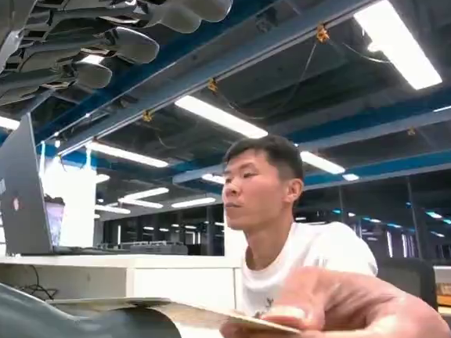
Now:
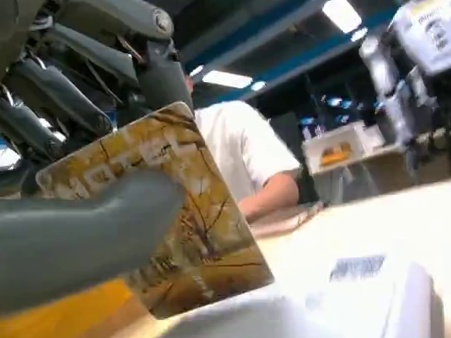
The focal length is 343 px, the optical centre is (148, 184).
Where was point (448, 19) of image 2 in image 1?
out of view
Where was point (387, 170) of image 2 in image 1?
out of view
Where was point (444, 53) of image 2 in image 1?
out of view
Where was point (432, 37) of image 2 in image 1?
out of view
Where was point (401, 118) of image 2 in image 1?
out of view
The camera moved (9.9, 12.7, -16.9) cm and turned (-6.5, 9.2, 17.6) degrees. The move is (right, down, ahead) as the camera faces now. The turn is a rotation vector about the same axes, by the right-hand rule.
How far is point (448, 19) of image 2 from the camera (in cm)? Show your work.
Same point in image 1: out of view, so can't triangulate
Estimated depth ~ 141.3 cm
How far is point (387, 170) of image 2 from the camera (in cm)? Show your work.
Same point in image 1: out of view, so can't triangulate
Estimated depth ~ 239.9 cm
